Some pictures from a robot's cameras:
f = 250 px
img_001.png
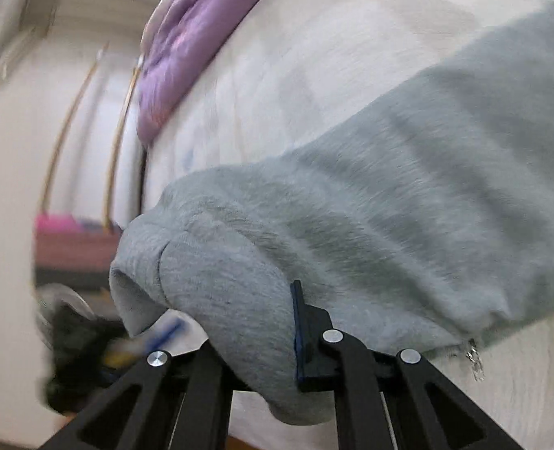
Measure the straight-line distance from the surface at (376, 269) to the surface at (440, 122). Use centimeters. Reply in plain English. Roughly 11.6 cm.
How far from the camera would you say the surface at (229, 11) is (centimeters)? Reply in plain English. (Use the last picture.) The camera is 44.5 cm from the surface at (229, 11).
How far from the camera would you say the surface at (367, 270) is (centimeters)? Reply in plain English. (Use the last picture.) The surface at (367, 270) sits about 14.0 cm away.
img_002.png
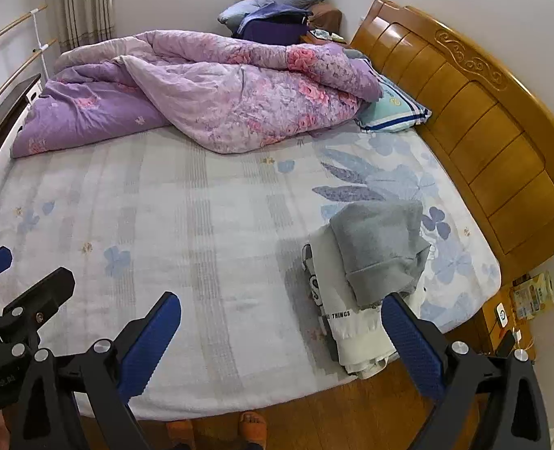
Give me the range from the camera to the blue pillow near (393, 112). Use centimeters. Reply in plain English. It's about 101.9 cm away.
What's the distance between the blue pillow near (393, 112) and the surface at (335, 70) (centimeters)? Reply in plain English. Close to 40.7 cm.
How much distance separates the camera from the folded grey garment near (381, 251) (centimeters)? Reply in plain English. I'd estimate 43.5 cm.
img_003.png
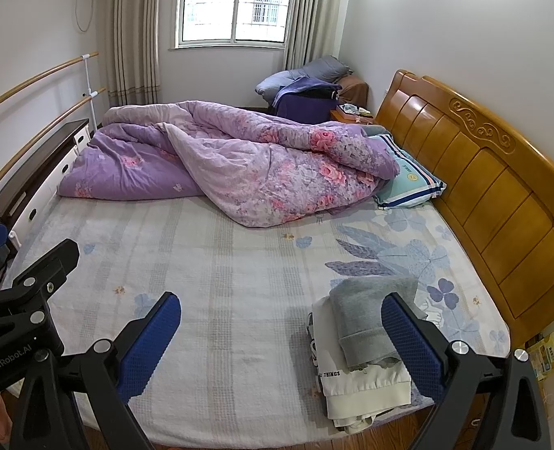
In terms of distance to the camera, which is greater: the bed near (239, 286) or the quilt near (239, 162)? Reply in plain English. The farther one is the quilt.
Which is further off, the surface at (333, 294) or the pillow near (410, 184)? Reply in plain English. That's the pillow near (410, 184).
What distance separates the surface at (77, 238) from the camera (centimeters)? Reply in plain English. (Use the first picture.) It's about 124.9 cm away.
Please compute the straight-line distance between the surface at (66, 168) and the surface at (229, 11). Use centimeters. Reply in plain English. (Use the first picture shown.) They're about 185.8 cm apart.
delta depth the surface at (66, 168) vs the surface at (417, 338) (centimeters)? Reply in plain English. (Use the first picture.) Approximately 133.2 cm.
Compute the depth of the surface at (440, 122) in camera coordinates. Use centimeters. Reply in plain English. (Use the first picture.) I'd say 14.2 cm.
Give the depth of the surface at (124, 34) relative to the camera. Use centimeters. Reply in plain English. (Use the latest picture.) Looks like 203.6 cm.
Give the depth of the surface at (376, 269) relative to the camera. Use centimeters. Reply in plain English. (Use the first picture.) The surface at (376, 269) sits about 13.9 cm away.
